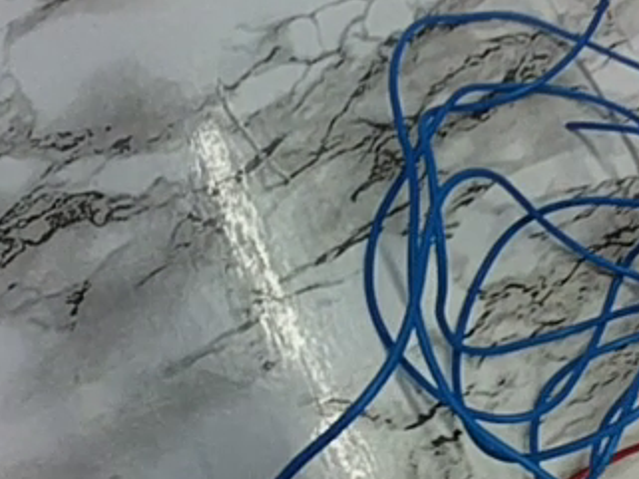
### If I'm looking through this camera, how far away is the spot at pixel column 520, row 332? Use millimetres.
It's roughly 145 millimetres from the lens.

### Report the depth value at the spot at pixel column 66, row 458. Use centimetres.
13.2 centimetres.

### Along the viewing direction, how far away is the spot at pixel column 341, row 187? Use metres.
It's about 0.151 metres away.

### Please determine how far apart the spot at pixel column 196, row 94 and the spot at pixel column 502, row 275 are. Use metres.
Straight line: 0.083 metres.

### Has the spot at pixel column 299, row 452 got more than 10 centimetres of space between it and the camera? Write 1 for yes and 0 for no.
1

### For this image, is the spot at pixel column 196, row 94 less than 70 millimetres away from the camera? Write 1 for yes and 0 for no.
0

